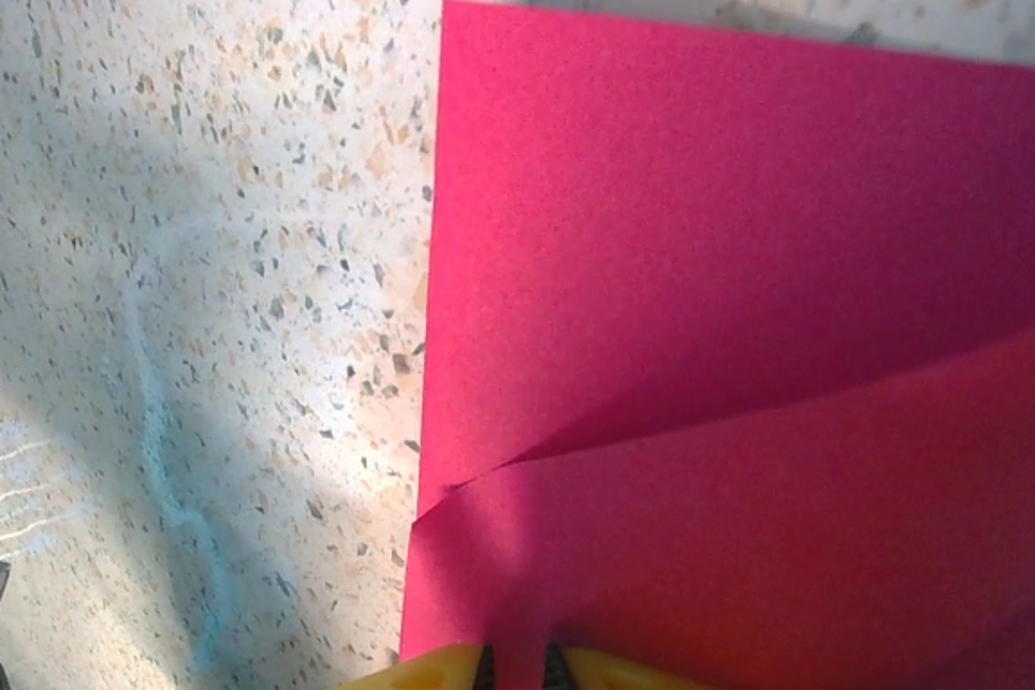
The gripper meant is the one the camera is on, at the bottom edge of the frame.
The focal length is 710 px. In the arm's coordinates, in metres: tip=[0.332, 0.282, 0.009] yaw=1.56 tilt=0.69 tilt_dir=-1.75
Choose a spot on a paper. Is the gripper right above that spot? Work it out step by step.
Paper: at (744, 320)
Where the gripper would land: (525, 678)
Gap right in the picture ≈ 0.025 m
Gap up in the picture ≈ 0.051 m
Picture right, in the arm's axes = (cos(yaw), sin(yaw)) = (cos(1.56), sin(1.56)) = (0.011, 1.000)
Picture up, in the arm's axes = (-sin(yaw), cos(yaw)) = (-1.000, 0.011)
Move = gap right · picture right + gap up · picture up = 0.025 · (0.011, 1.000) + 0.051 · (-1.000, 0.011) = (-0.051, 0.026) m
Goal = tip + move = (0.332, 0.282) + (-0.051, 0.026) = (0.281, 0.308) m
Distance to move = √((-0.051)² + 0.026²) = 0.057 m
Lined up (within 0.02 m)? 0.057 ≥ 0.02, so no
